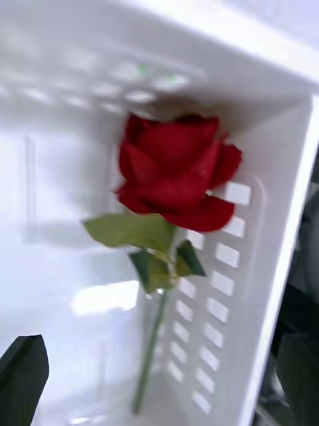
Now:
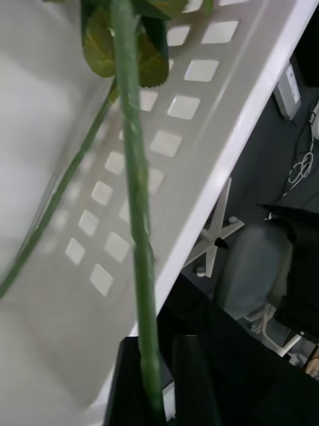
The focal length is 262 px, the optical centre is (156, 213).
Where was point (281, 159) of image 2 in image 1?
out of view
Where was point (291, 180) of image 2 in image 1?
out of view
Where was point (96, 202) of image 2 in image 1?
[179, 337]
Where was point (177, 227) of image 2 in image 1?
[245, 380]
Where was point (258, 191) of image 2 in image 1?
out of view
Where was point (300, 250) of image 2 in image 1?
out of view
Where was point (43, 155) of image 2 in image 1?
[134, 323]
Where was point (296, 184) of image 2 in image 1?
out of view
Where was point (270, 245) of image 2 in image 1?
out of view
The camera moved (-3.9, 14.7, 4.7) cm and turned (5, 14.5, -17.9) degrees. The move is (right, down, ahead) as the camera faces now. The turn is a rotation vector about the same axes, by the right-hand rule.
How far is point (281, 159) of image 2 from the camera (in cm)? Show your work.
Match in image 1: out of view, so can't triangulate
Depth ≈ 185.8 cm
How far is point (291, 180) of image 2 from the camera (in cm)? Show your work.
Match in image 1: out of view, so can't triangulate
Depth ≈ 206.9 cm
